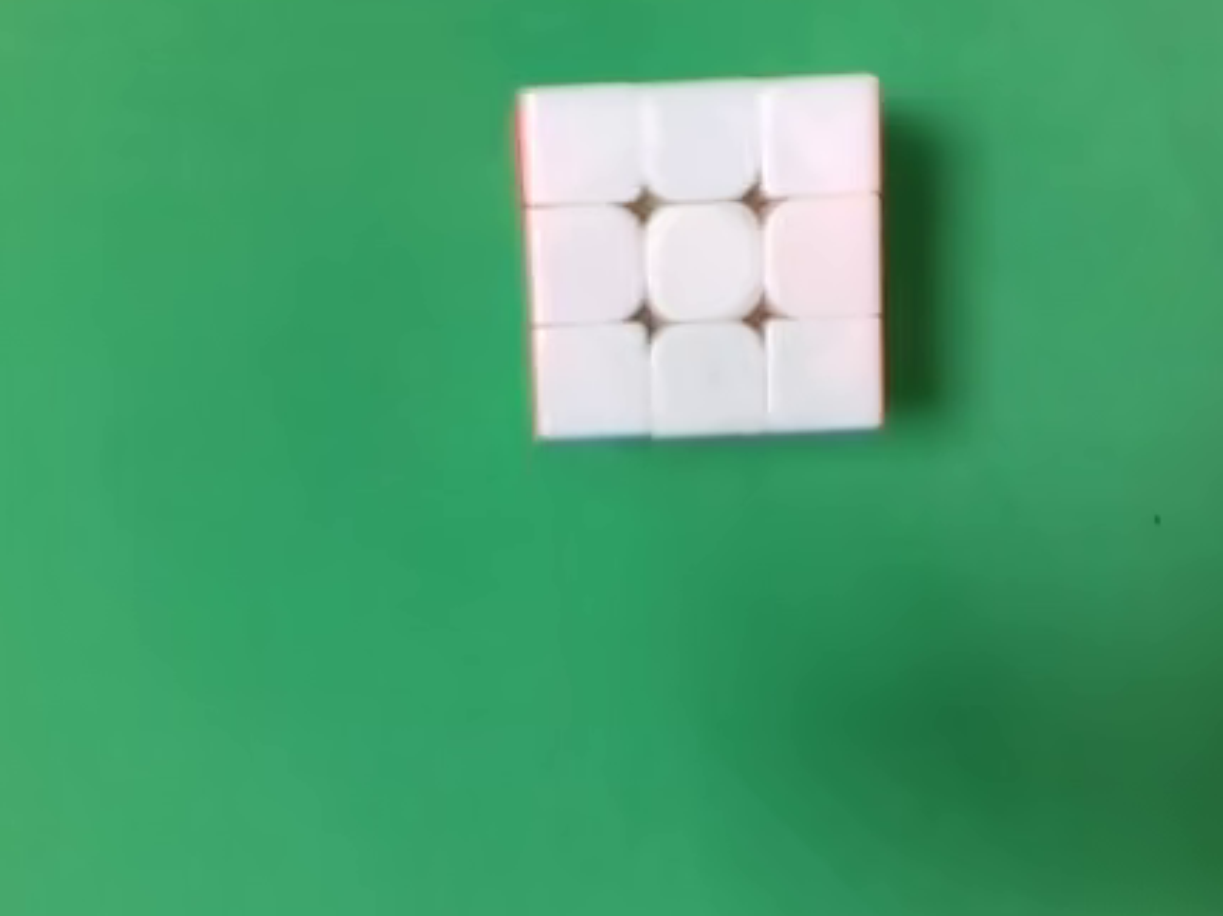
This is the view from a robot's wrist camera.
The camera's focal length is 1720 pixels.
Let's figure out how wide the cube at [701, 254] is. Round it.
About 6 cm across.
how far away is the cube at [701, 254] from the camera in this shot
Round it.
Looks like 28 cm.
